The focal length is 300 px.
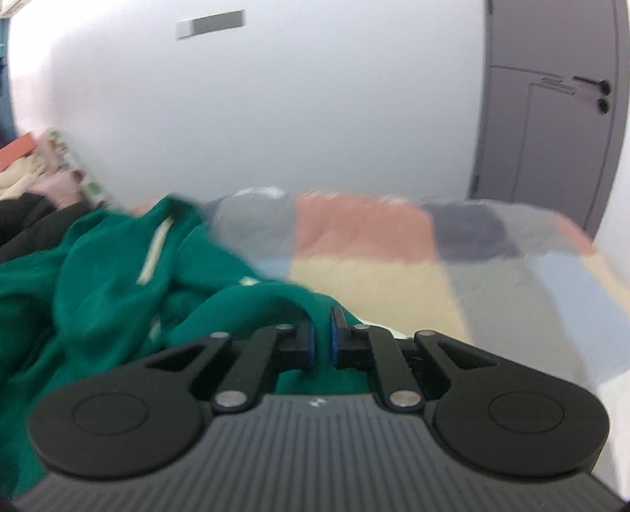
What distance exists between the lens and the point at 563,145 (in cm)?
82.5

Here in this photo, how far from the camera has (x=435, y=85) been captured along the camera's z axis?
132.9 cm

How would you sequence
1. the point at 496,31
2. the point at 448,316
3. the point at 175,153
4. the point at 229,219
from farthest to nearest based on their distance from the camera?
the point at 175,153 > the point at 496,31 > the point at 229,219 > the point at 448,316

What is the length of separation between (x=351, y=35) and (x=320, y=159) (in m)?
0.711

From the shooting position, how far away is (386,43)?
1208mm

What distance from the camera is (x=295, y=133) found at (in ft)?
4.885

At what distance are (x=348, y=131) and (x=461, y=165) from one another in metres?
0.728

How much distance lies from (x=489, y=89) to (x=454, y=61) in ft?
0.821

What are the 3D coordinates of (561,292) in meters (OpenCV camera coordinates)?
(0.357, 0.057, 0.319)

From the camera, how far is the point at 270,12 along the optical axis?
110.1 cm

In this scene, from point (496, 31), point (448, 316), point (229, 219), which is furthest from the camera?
point (496, 31)

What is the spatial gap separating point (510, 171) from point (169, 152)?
6.100ft

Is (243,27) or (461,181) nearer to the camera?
(243,27)

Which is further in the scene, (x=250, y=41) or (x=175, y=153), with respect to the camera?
(x=175, y=153)

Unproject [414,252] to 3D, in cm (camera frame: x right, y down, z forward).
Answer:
(14.7, -0.5, 42.2)

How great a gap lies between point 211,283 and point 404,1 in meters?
1.621

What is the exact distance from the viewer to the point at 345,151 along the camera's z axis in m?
1.553

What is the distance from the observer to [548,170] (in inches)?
37.35

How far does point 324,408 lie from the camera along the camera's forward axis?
5.7cm

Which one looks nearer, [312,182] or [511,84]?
[511,84]

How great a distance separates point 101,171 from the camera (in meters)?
1.514

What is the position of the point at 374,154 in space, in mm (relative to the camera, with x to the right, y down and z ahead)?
(328, -561, 1564)

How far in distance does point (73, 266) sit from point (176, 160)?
1.461 m
